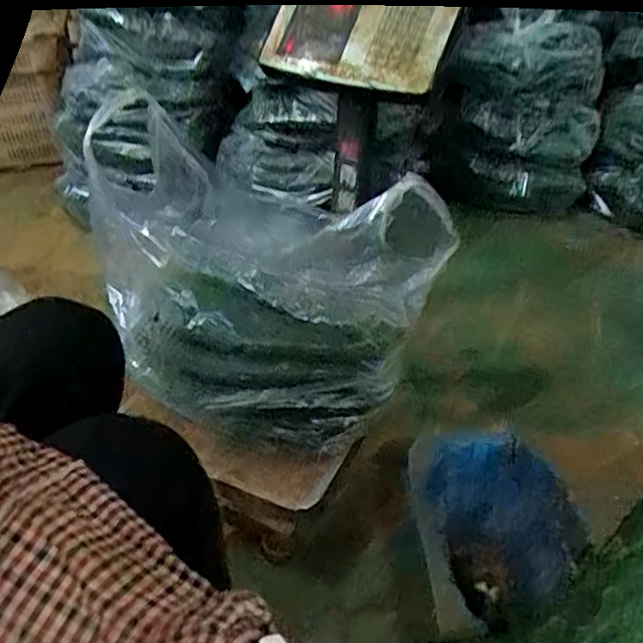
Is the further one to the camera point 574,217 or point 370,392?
point 574,217

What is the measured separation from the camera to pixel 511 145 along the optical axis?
2163 mm

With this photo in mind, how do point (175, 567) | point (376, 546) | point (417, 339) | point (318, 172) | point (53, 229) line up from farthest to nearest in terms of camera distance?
point (53, 229) > point (318, 172) > point (417, 339) > point (376, 546) > point (175, 567)

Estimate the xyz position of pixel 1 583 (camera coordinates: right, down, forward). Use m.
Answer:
(-0.124, 0.101, 0.242)

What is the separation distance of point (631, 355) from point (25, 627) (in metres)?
1.264

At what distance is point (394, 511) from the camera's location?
81.4 cm

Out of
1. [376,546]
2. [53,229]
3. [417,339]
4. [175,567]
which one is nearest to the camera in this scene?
[175,567]

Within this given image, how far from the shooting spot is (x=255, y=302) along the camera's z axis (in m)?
0.732

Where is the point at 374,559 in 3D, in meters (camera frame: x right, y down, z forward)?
(0.069, 0.310, 0.815)

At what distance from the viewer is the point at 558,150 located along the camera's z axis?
2371 mm

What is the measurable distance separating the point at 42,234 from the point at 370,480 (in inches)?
47.01

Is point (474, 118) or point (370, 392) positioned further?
point (474, 118)

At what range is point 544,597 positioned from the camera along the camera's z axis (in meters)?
0.713

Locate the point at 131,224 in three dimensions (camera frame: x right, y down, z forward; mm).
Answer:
(-215, -110, 709)

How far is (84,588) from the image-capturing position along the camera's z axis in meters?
0.240

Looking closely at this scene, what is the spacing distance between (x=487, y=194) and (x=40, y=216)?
1336 mm

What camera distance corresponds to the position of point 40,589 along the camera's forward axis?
0.794ft

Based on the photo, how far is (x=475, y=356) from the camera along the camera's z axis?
1.176 m

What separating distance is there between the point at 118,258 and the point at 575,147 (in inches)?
72.46

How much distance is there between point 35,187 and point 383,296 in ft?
4.242

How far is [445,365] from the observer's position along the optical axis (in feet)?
3.850

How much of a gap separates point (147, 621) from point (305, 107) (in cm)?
119.4

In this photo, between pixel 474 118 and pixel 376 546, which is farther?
pixel 474 118
